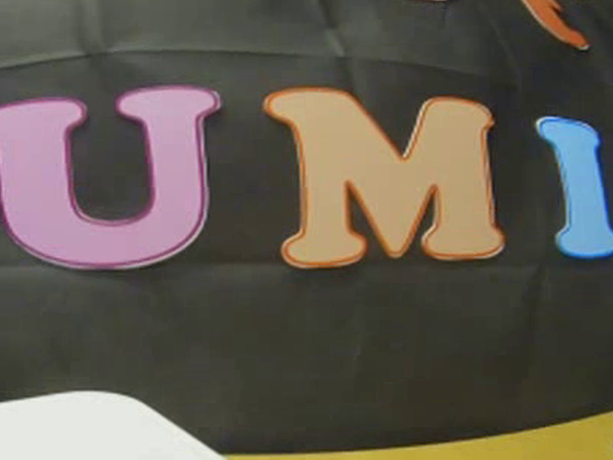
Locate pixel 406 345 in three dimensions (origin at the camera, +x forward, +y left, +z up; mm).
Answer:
(677, -160, -177)

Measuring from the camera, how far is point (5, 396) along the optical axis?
1.688 ft

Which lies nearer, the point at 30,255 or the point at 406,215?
the point at 30,255

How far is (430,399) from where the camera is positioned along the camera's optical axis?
0.70 meters

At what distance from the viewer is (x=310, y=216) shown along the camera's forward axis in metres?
0.62

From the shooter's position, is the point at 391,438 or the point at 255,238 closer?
the point at 255,238

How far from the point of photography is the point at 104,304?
1.853ft

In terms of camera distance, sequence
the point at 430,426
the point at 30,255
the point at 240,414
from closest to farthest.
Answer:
1. the point at 30,255
2. the point at 240,414
3. the point at 430,426

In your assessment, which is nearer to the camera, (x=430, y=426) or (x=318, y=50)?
(x=318, y=50)

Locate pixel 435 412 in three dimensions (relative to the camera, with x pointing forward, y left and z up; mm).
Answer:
(714, -241, -307)

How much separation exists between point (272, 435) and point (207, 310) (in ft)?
0.79

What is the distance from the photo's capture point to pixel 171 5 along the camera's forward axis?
1.957 feet

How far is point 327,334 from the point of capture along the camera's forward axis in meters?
0.65

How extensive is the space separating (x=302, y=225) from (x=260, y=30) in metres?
0.31

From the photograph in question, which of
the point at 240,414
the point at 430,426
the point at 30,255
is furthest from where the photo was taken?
the point at 430,426

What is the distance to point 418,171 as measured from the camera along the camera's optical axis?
641mm

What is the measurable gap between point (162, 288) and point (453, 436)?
578 mm

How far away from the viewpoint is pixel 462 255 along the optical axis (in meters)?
0.67

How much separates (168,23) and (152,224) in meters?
0.32

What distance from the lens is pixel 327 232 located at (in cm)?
62.5

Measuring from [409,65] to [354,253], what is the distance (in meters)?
0.32

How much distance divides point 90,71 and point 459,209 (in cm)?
54.0

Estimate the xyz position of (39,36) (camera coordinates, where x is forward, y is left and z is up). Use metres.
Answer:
(0.546, 0.331, 0.330)
